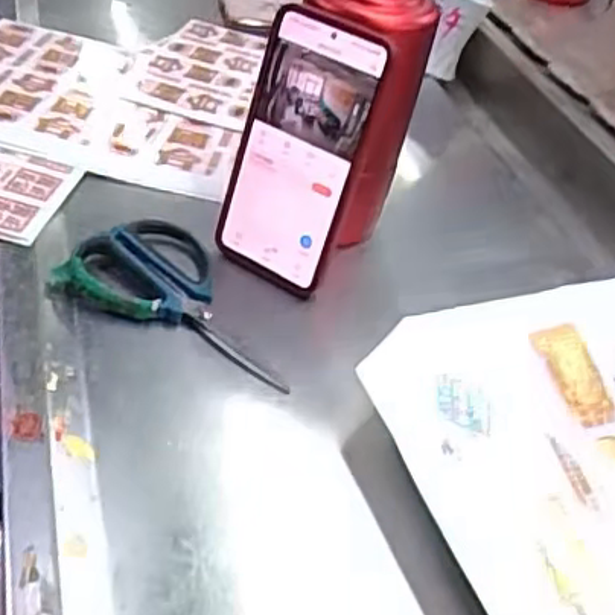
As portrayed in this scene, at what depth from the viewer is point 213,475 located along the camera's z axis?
0.440m

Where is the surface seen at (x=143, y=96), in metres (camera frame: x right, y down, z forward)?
(-0.142, -0.183, 0.736)

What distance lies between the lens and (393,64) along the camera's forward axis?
50.1 centimetres

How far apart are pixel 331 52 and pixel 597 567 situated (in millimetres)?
315

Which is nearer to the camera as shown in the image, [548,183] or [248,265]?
[248,265]

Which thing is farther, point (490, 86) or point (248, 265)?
point (490, 86)

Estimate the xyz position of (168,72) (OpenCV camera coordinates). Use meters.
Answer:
(-0.128, -0.216, 0.779)

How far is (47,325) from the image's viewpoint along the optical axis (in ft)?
1.663

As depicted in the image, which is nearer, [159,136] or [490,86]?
[159,136]

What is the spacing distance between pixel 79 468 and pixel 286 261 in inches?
7.66

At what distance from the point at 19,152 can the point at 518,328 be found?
371 millimetres

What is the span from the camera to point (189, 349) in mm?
507

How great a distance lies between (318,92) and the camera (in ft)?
1.691

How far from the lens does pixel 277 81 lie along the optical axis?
0.528 meters

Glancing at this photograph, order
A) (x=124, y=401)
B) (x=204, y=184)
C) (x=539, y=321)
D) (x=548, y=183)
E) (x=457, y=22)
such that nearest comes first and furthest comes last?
(x=124, y=401) → (x=539, y=321) → (x=204, y=184) → (x=548, y=183) → (x=457, y=22)

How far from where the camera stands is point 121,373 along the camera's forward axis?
0.488m

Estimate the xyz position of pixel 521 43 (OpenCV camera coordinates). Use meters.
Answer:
(0.228, -0.282, 0.919)

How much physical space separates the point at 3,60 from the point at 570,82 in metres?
0.531

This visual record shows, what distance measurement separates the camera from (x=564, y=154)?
2.494 ft

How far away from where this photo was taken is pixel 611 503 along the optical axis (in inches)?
18.04

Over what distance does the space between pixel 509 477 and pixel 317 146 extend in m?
0.219

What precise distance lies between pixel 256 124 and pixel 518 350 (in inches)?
8.25

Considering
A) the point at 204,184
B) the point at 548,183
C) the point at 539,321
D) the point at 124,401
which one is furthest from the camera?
the point at 548,183
